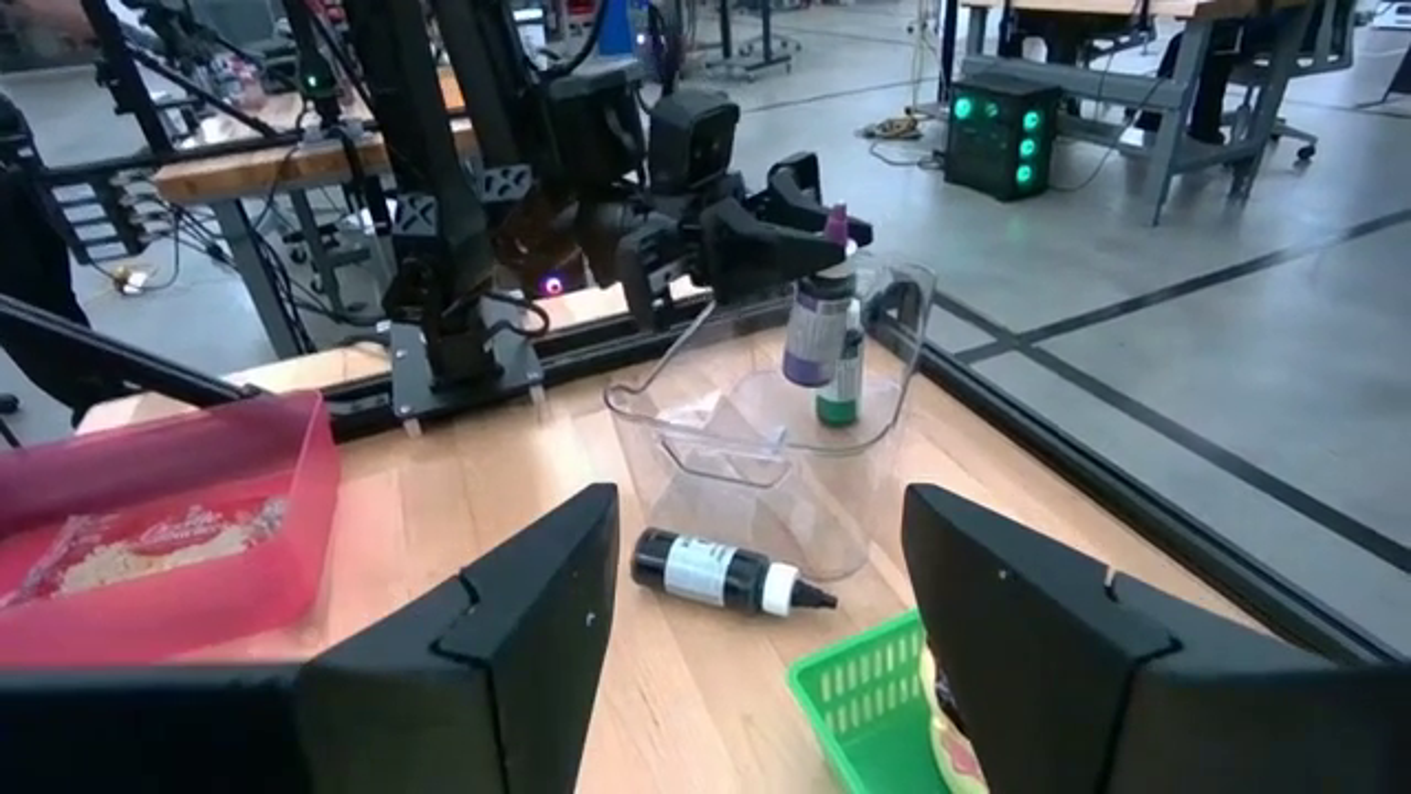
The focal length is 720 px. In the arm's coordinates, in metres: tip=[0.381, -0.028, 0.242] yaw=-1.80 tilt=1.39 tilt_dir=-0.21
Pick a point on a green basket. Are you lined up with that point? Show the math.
Green basket: at (854, 682)
Spot straight below the gripper: below the picture
Offset right in the picture ≈ 0.038 m
Offset up in the picture ≈ 0.132 m
Picture right, in the arm's axes = (cos(yaw), sin(yaw)) = (cos(-1.80), sin(-1.80)) = (-0.227, -0.974)
Picture up, in the arm's axes = (-sin(yaw), cos(yaw)) = (0.974, -0.227)
Move = offset right × picture right + offset up × picture up = 0.038 × (-0.227, -0.974) + 0.132 × (0.974, -0.227) = (0.120, -0.067) m
New position = tip + move = (0.381, -0.028) + (0.120, -0.067) = (0.501, -0.095) m
Distance to move = √(0.120² + (-0.067)²) = 0.137 m
Lined up (within 0.02 m)? 0.137 ≥ 0.02, so no
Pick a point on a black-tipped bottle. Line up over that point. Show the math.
Black-tipped bottle: at (717, 574)
Spot straight below the gripper: below the picture
Offset right in the picture ≈ -0.024 m
Offset up in the picture ≈ 0.210 m
Picture right, in the arm's axes = (cos(yaw), sin(yaw)) = (cos(-1.80), sin(-1.80)) = (-0.227, -0.974)
Picture up, in the arm's axes = (-sin(yaw), cos(yaw)) = (0.974, -0.227)
Move = offset right × picture right + offset up × picture up = -0.024 × (-0.227, -0.974) + 0.210 × (0.974, -0.227) = (0.210, -0.024) m
New position = tip + move = (0.381, -0.028) + (0.210, -0.024) = (0.591, -0.052) m
Distance to move = √(0.210² + (-0.024)²) = 0.211 m
Lined up already (within 0.02 m)? 0.211 ≥ 0.02, so no
